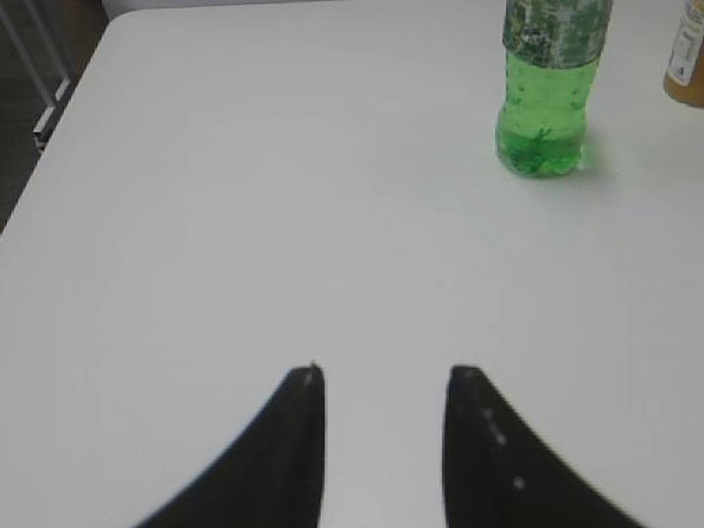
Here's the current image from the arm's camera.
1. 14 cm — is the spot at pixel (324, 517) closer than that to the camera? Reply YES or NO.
NO.
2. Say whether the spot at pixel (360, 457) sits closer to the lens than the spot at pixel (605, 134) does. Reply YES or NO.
YES.
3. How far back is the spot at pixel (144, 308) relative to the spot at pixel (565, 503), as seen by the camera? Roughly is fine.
About 33 cm.
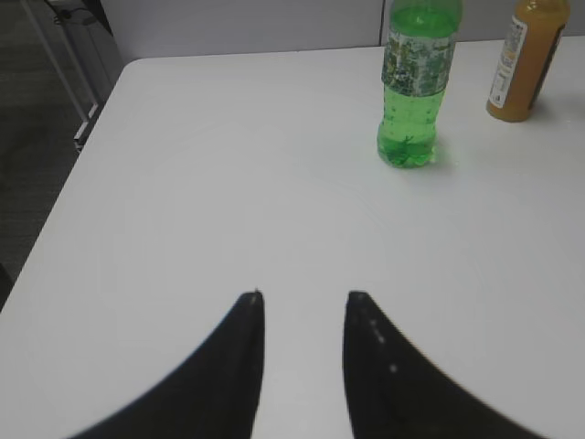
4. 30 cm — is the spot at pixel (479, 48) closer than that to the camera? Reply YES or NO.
NO.
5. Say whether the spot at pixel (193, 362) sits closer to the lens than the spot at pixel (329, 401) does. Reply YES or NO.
YES.
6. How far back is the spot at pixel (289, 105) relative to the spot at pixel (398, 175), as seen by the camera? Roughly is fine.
About 9 cm.
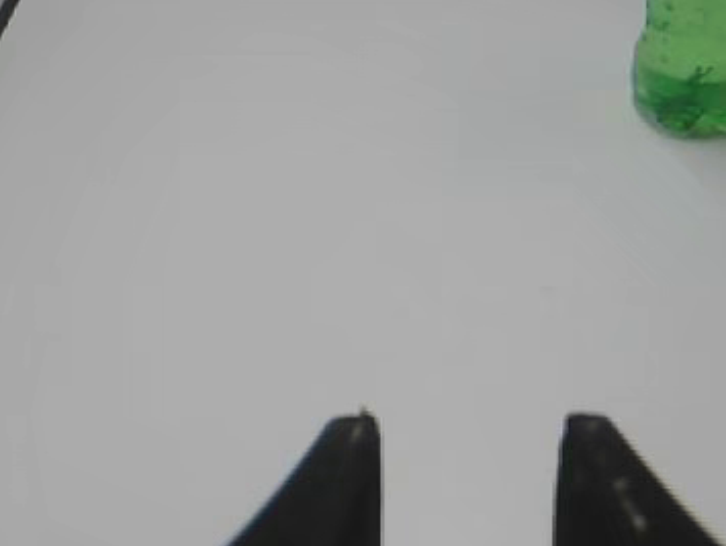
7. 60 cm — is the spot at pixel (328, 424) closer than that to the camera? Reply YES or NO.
YES.
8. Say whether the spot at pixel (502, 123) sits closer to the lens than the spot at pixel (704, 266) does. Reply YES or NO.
NO.
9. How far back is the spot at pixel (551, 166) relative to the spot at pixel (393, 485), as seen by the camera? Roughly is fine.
About 10 cm.
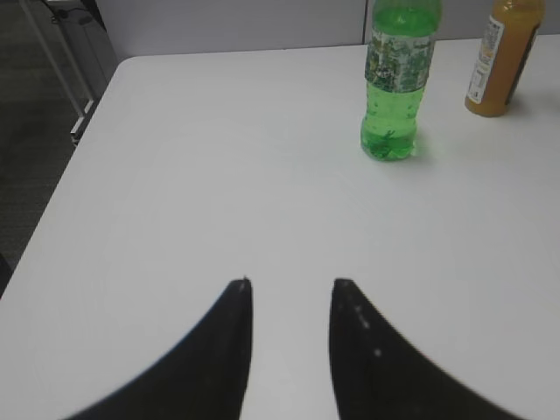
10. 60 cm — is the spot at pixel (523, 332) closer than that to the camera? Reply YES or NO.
YES.
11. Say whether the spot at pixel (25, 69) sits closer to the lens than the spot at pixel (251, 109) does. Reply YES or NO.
NO.
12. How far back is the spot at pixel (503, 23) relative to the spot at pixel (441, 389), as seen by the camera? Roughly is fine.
About 37 cm.
